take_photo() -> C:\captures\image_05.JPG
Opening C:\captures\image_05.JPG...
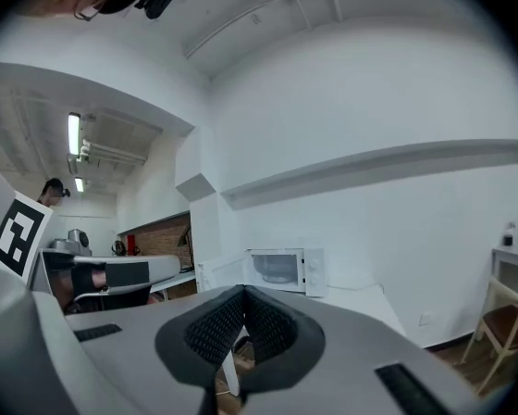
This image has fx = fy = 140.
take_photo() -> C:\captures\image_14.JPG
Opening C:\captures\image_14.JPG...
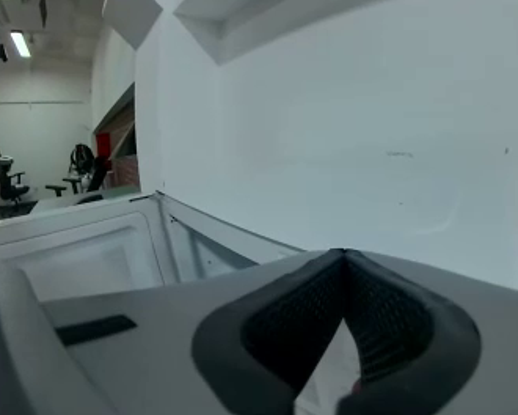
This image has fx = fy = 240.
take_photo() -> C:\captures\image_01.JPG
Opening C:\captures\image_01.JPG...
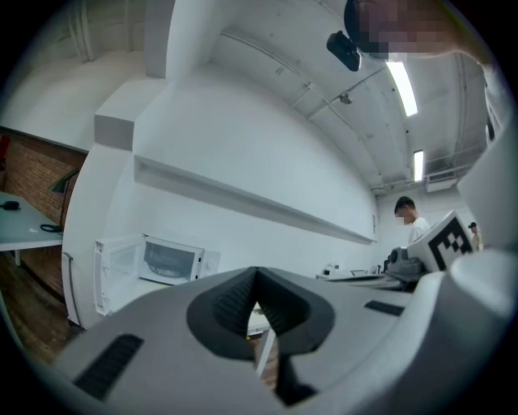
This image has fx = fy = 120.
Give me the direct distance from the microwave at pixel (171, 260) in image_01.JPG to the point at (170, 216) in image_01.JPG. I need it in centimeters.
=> 32.7 cm
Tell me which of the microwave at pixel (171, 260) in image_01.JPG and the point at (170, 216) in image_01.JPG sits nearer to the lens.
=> The microwave at pixel (171, 260) in image_01.JPG
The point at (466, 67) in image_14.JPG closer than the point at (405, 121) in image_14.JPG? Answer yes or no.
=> Yes
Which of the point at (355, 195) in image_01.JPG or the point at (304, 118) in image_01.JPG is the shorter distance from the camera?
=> The point at (304, 118) in image_01.JPG
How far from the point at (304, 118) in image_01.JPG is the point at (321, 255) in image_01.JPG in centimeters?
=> 213.2 cm
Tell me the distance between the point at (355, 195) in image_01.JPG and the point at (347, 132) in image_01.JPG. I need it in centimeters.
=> 130.2 cm
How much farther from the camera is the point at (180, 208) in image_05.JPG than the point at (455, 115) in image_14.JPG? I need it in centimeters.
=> 121.4 cm
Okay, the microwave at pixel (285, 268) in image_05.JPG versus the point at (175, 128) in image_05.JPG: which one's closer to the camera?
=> The microwave at pixel (285, 268) in image_05.JPG
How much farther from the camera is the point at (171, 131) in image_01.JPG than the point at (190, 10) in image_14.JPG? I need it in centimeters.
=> 13.7 cm
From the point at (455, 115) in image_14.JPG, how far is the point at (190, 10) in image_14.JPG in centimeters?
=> 75.1 cm
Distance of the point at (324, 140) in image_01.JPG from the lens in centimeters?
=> 187.7 cm
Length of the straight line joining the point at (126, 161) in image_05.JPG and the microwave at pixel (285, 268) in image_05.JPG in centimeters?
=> 344.0 cm
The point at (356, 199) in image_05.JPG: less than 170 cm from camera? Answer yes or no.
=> Yes
